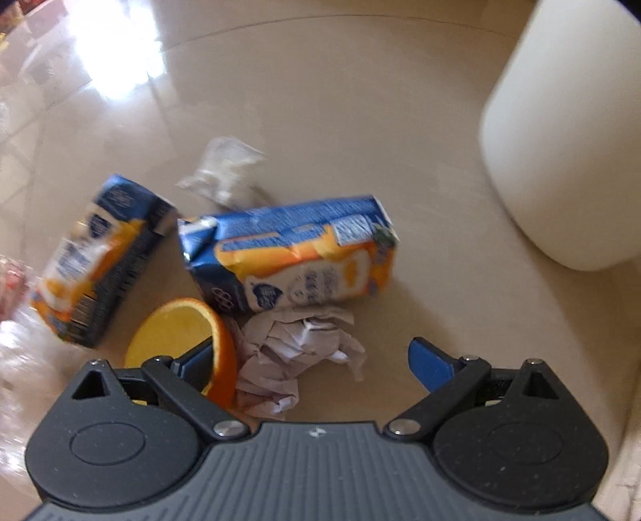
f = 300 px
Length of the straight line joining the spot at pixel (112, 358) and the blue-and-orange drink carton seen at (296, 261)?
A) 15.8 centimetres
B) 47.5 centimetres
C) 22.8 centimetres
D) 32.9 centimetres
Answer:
A)
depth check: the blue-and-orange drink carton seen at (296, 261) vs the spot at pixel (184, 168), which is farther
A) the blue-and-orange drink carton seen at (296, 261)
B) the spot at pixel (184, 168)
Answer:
B)
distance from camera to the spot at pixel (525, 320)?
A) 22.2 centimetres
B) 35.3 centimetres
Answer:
A)
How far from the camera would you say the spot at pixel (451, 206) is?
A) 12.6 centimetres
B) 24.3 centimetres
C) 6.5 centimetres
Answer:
B)
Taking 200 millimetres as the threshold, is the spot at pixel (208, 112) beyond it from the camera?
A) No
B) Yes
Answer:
B)
